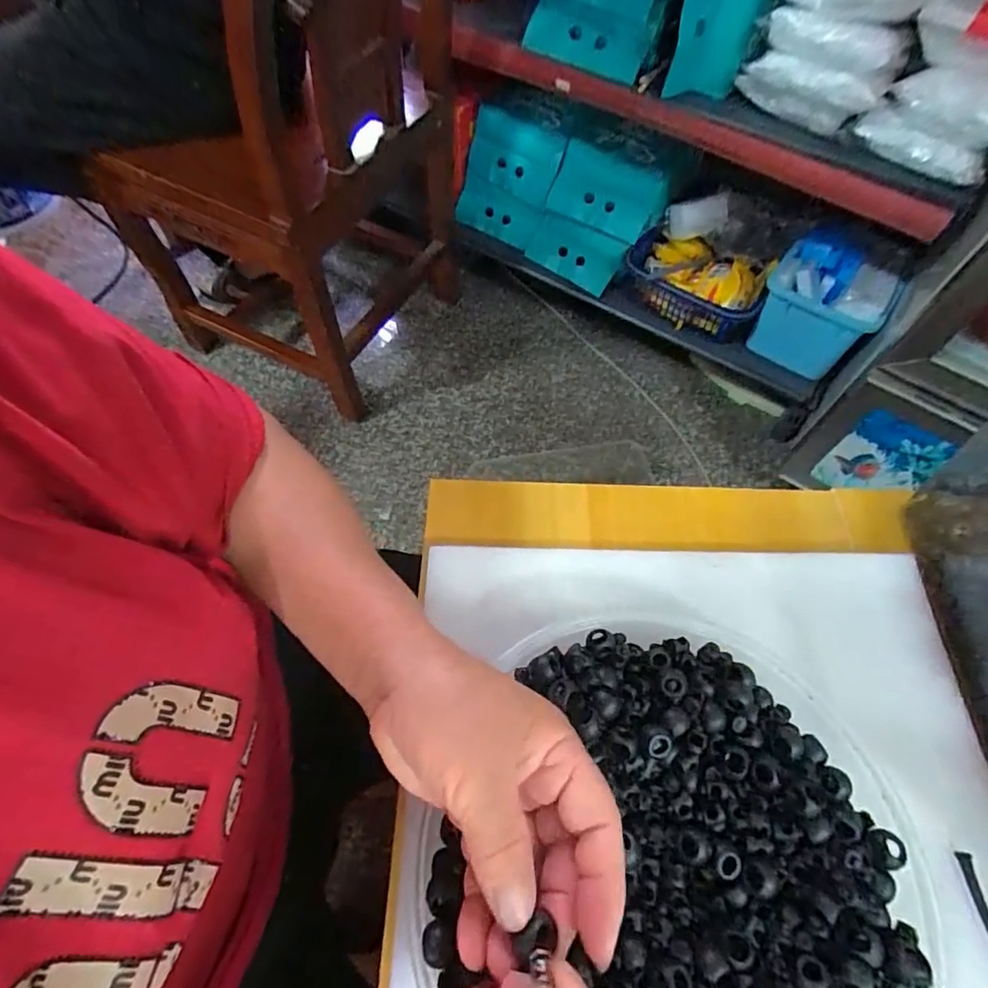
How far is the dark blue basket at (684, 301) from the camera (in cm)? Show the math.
Edge pixels: (625, 259), (758, 312)
True size ≈ 28.9 cm
Size in pixels = √((758 - 625)² + (312 - 259)²) = 143 px
Focal length ≈ 520 px
Depth = focal length × true size / size in pixels = 520 × 28.9 / 143 = 105.1 cm
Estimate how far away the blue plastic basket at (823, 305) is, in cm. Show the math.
Edge pixels: (853, 240), (787, 371)
True size ≈ 28.4 cm
Size in pixels = √((853 - 787)² + (371 - 240)²) = 147 px
Depth = focal length × true size / size in pixels = 520 × 28.4 / 147 = 100.5 cm
